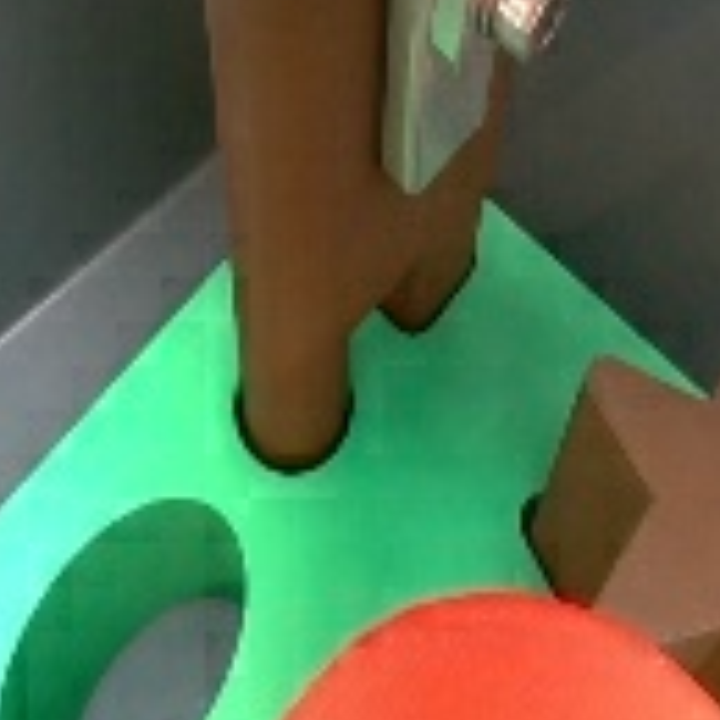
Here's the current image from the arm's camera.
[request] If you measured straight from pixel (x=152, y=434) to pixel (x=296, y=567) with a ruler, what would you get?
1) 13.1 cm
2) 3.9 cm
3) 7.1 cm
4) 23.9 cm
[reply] 2) 3.9 cm
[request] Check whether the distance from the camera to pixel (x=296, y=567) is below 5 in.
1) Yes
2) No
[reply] 2) No
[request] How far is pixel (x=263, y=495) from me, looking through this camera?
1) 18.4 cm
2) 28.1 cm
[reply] 1) 18.4 cm
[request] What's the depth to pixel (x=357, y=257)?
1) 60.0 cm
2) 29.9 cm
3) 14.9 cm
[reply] 3) 14.9 cm
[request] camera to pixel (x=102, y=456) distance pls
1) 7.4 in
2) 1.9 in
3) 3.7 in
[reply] 1) 7.4 in
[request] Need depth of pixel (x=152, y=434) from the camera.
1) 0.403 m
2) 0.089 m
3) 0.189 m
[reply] 3) 0.189 m
